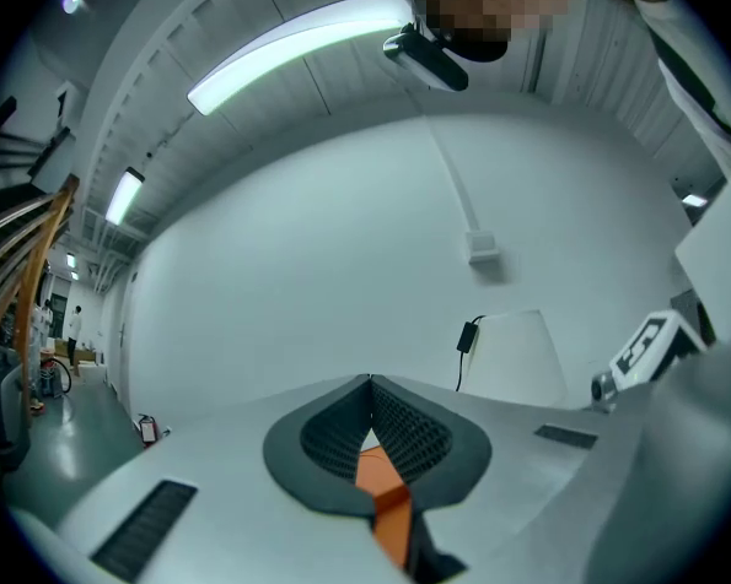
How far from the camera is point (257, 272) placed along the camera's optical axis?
74.2 cm

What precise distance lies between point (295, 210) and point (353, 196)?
278 millimetres

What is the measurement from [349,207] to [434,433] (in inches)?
29.21

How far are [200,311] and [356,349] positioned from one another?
89.7 centimetres

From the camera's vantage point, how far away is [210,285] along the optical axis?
2.734ft

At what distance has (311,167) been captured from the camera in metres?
0.829

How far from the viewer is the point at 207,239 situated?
961 mm

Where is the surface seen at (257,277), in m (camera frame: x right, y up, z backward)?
(-0.463, 0.057, -0.734)

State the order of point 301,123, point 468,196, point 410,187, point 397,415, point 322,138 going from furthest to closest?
point 301,123, point 322,138, point 410,187, point 468,196, point 397,415

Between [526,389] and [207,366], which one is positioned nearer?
[526,389]

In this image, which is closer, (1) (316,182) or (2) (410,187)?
(2) (410,187)

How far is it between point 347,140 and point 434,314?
3.215 ft

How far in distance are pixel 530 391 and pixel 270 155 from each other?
1.622m

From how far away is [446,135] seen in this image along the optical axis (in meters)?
0.659

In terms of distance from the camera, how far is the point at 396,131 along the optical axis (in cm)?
74.5

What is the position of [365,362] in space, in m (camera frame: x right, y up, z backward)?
(-0.001, -0.209, -0.531)

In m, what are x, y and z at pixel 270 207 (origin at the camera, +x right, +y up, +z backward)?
(-0.479, 0.419, -0.829)

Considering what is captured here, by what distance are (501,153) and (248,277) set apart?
1.238 meters

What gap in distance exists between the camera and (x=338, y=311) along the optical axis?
594 millimetres

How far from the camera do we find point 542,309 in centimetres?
41.8

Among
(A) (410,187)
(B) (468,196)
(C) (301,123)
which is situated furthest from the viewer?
(C) (301,123)

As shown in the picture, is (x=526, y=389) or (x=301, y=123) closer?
(x=526, y=389)

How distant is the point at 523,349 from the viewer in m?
0.257
